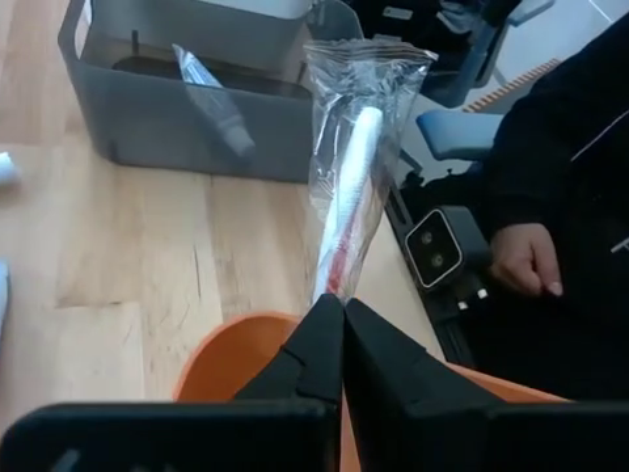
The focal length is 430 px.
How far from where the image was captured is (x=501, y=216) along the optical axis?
21.23 inches

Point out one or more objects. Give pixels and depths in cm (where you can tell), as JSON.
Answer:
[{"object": "clear wrapper", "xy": [353, 156]}, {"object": "wrapped toothbrush", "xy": [334, 283], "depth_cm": 10.9}]

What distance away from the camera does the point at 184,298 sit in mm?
252

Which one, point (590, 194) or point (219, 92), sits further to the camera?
point (590, 194)

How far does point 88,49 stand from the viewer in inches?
11.40

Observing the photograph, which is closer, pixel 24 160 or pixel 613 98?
pixel 24 160

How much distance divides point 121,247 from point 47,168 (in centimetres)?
7.7

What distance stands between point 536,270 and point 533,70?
2.442 meters

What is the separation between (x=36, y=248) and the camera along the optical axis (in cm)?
24.0

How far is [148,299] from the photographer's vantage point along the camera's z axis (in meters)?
0.245

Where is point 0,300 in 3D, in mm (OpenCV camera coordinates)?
(-160, 33, 209)

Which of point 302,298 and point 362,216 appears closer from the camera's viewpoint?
point 362,216

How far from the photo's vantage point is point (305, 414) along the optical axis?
0.035m

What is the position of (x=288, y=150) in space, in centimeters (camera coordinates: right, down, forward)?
(-1.8, -6.0, 29.6)

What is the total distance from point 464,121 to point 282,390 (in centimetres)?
72.8

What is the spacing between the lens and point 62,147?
283mm

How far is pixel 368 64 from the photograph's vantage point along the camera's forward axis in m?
0.120

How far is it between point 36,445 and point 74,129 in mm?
313
